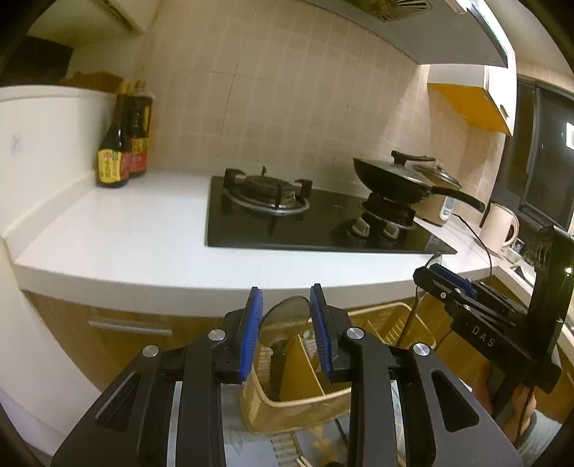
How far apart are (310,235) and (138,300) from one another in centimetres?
30.4

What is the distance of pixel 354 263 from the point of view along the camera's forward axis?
35.7 cm

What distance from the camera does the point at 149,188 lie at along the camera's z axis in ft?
1.496

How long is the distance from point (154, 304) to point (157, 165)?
599mm

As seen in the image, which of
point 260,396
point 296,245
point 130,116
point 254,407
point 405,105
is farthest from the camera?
point 405,105

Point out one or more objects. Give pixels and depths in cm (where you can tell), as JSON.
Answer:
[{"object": "dark grey spoon", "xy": [287, 316]}, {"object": "black gas hob", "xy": [287, 223], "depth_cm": 43.5}, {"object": "lidded wok", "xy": [398, 180], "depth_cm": 52.9}, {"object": "yellow slotted basket", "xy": [298, 404], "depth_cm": 11.6}, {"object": "kettle", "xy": [499, 230]}, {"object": "white counter", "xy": [108, 230], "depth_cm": 26.8}]

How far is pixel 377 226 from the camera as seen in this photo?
0.549 m

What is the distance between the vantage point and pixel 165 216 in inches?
13.83

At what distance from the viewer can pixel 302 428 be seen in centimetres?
19.4

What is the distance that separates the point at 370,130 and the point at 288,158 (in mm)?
374

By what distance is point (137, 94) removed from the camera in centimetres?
40.2

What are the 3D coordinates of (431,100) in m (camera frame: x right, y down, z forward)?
(0.735, -0.700, 0.782)

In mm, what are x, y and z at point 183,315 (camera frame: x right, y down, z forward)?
(-127, 96, 241)

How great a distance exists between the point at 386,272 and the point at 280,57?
2.404 ft

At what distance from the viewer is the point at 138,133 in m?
0.450

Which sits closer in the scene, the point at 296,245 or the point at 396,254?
the point at 296,245

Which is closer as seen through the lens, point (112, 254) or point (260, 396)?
point (260, 396)

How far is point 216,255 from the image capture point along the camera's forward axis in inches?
11.40
